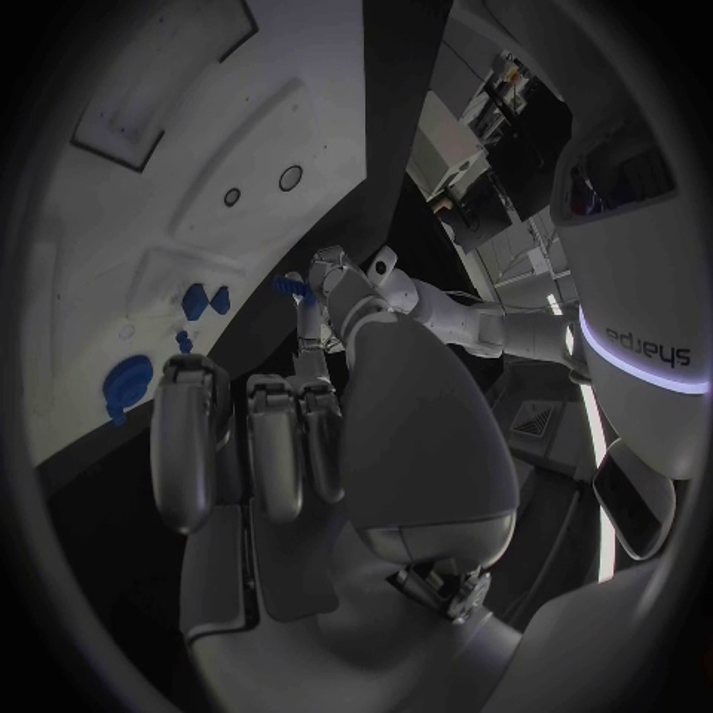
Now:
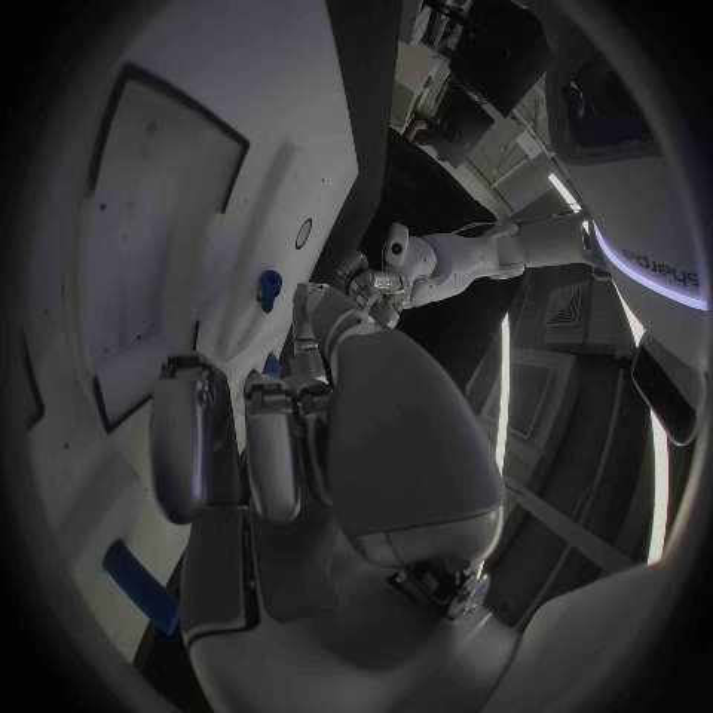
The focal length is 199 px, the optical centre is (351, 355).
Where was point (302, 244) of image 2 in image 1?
[287, 188]
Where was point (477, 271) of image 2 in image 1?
[455, 334]
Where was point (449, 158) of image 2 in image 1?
[462, 242]
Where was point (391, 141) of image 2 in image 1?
[415, 202]
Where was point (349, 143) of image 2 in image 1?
[360, 133]
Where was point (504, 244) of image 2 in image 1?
[487, 321]
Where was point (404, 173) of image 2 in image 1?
[418, 235]
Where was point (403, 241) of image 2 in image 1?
[388, 263]
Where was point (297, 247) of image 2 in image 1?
[281, 187]
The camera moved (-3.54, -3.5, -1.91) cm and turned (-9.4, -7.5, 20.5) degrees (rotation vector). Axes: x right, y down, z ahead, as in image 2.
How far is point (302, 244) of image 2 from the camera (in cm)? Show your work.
Match in image 1: (287, 188)
Lens distortion: too large to triangulate
Depth by eye ≈ 15.1 cm
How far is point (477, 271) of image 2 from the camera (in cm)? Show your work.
Match in image 1: (455, 334)
Lens distortion: too large to triangulate
Depth by eye ≈ 35.4 cm
